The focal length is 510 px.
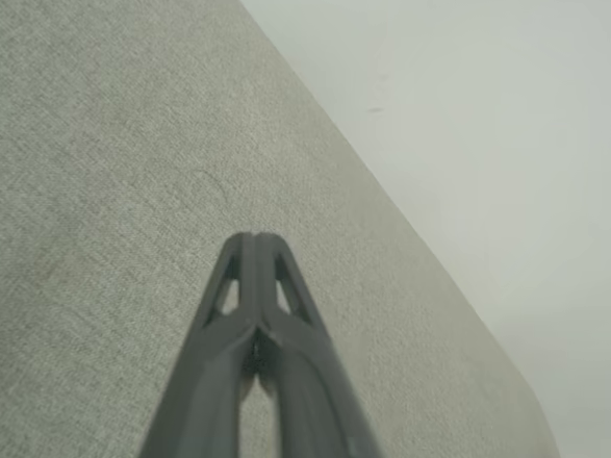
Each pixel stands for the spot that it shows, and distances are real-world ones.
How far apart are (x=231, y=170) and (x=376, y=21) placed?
16.75 inches

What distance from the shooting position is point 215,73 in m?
0.292

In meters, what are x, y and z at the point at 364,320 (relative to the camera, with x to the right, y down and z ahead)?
(0.036, 0.055, 0.313)

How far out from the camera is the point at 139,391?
0.546 ft

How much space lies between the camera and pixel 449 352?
0.423m

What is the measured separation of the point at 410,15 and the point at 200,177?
0.462 metres

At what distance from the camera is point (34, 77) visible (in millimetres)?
176

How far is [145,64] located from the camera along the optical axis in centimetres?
23.5

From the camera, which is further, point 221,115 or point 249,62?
point 249,62

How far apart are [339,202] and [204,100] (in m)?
0.137

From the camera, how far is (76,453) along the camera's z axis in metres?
0.142

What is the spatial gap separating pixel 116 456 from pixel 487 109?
0.634 m

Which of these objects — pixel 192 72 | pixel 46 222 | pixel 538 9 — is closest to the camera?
pixel 46 222

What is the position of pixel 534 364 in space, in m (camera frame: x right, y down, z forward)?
(0.417, 0.249, 0.974)

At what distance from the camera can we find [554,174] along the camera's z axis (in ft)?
2.380

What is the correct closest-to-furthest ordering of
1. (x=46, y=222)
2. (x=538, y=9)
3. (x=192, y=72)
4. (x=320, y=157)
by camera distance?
(x=46, y=222) < (x=192, y=72) < (x=320, y=157) < (x=538, y=9)

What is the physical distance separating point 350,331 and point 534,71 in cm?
49.2

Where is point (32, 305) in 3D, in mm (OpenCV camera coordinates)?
(-83, 24, 145)

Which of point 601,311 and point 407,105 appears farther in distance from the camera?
point 601,311

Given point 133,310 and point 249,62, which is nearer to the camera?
point 133,310

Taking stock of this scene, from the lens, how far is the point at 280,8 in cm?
59.7

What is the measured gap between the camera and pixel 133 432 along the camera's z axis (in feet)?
0.522

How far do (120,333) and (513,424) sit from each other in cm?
43.3
